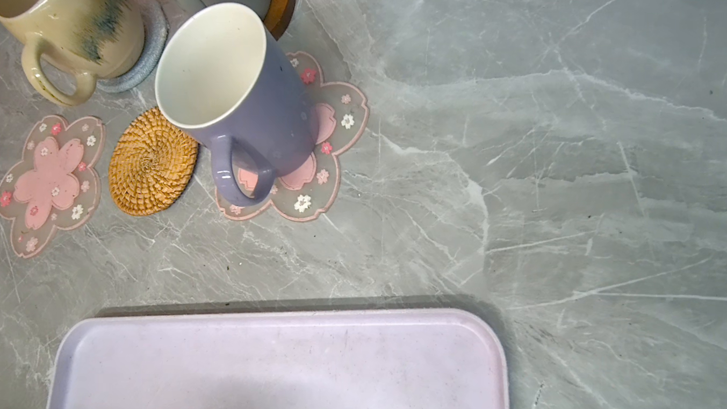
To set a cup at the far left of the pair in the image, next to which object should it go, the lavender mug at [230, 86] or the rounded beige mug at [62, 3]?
The rounded beige mug

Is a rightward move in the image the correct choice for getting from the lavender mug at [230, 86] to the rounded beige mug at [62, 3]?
No

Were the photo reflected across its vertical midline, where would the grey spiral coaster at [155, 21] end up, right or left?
Right

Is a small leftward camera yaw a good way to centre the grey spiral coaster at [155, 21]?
Yes

